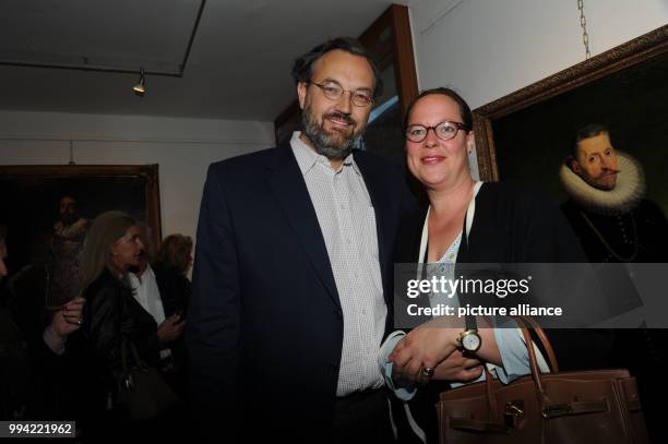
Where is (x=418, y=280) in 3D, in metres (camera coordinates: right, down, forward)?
(0.31, 0.21, 1.58)

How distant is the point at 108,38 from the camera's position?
3.80 m

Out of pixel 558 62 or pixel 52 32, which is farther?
pixel 52 32

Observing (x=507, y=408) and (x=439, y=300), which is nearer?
(x=507, y=408)

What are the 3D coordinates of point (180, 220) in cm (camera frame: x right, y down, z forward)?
(-208, -1, 594)

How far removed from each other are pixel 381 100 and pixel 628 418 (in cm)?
321

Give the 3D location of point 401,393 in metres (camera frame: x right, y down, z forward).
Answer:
(0.24, 0.60, 1.54)

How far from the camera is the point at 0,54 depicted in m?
3.87

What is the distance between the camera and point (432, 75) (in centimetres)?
327

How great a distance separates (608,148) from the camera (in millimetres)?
1859

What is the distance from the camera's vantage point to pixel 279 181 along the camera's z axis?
178 cm

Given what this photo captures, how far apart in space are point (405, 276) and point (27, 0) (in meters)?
3.42

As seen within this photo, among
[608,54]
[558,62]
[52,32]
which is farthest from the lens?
[52,32]

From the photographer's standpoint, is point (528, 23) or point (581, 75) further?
point (528, 23)

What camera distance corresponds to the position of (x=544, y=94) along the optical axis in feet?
7.08

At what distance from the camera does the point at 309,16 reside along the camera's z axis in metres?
3.76

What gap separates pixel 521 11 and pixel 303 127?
149 centimetres

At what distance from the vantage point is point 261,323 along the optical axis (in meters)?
1.66

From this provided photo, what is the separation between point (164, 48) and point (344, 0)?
174cm

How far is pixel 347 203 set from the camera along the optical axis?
6.09 feet

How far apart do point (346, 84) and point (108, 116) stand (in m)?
4.98

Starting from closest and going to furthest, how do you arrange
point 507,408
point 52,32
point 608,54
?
point 507,408
point 608,54
point 52,32

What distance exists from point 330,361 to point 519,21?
2135 mm
